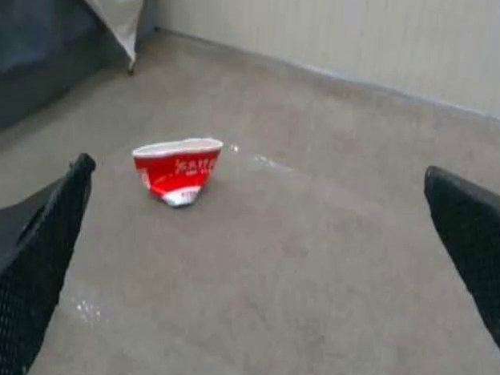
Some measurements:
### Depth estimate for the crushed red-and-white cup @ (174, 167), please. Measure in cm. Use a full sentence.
The camera sees the crushed red-and-white cup @ (174, 167) at a depth of 70.8 cm.

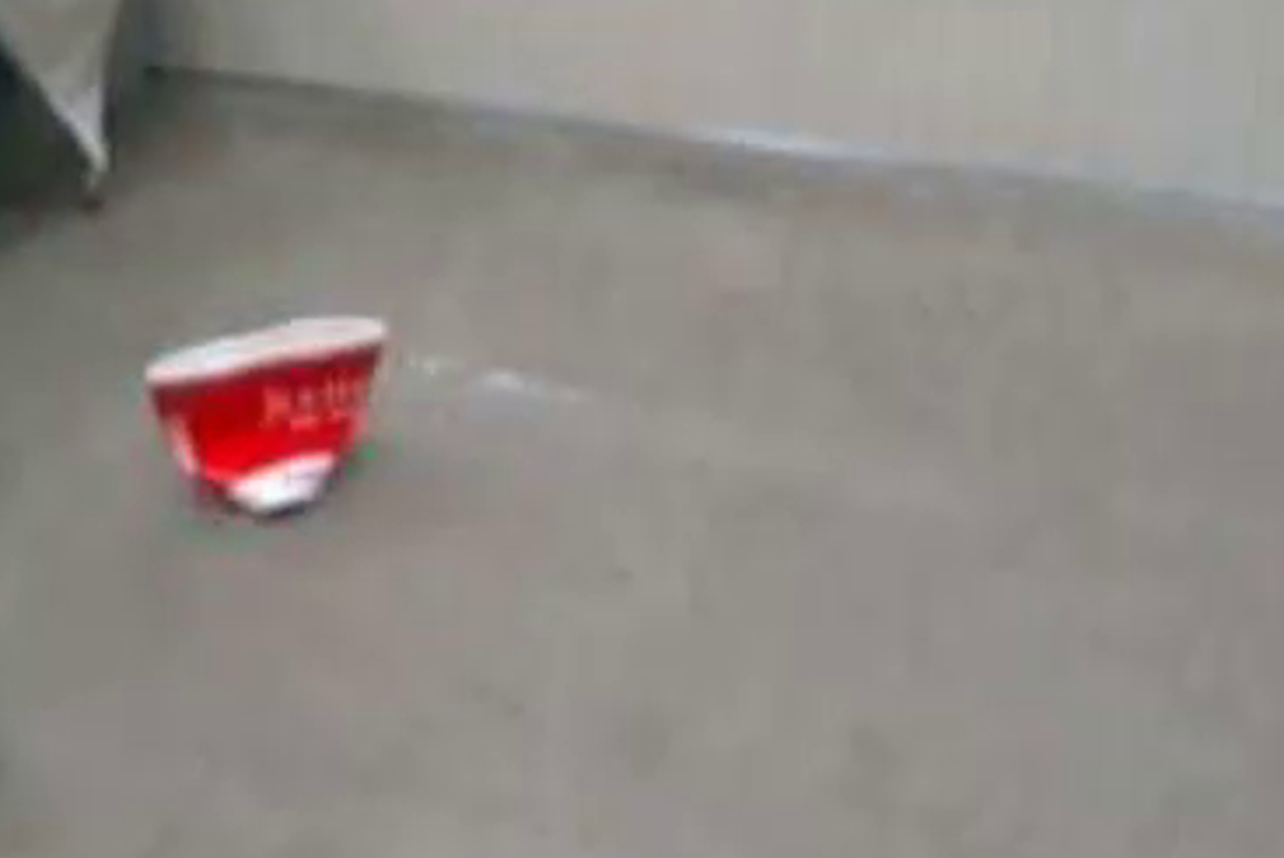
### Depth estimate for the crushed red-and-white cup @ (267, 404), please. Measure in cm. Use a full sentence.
The camera sees the crushed red-and-white cup @ (267, 404) at a depth of 113.7 cm.

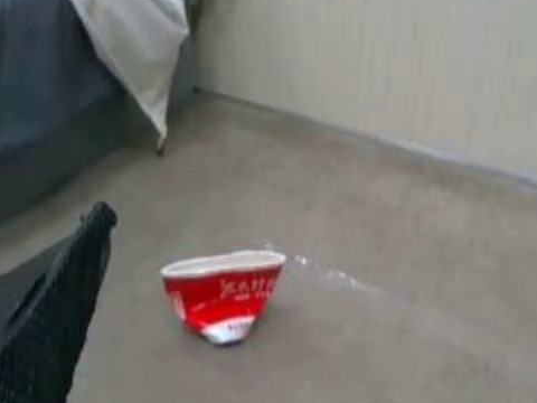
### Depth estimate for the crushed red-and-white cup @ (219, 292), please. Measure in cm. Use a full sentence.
The camera sees the crushed red-and-white cup @ (219, 292) at a depth of 72.1 cm.

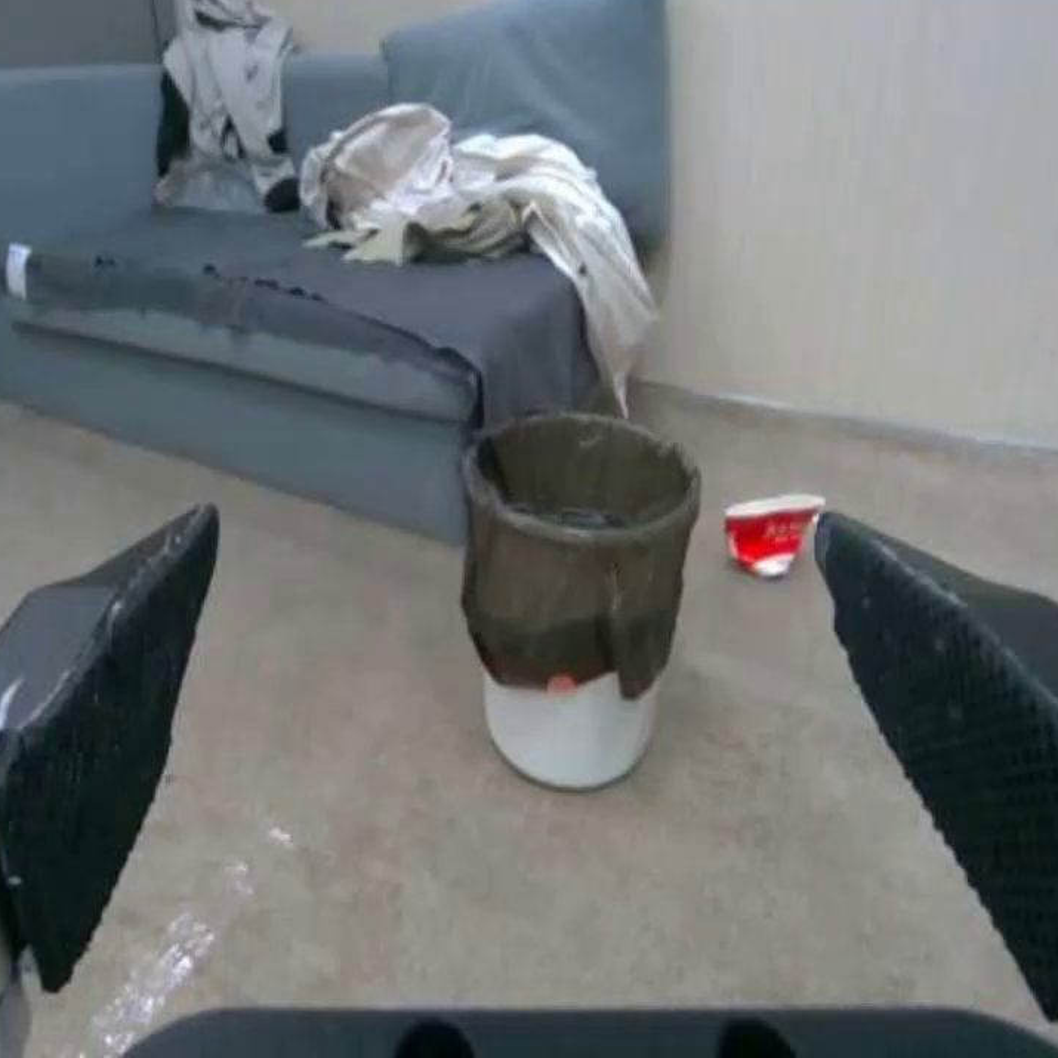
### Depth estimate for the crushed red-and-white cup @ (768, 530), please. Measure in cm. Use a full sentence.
The camera sees the crushed red-and-white cup @ (768, 530) at a depth of 109.8 cm.

